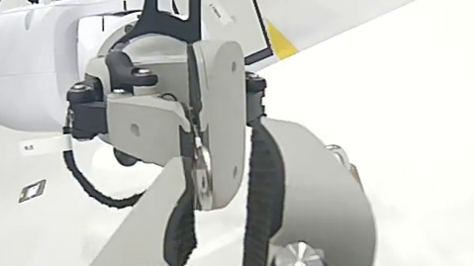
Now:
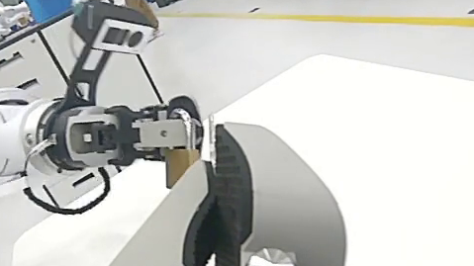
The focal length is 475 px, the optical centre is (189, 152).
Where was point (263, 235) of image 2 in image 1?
moved
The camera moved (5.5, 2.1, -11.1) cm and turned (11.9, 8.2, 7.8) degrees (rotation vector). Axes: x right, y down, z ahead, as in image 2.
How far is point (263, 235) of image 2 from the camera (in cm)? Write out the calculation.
In image 1: it moved, so can't triangulate
Estimated depth ≈ 10.9 cm
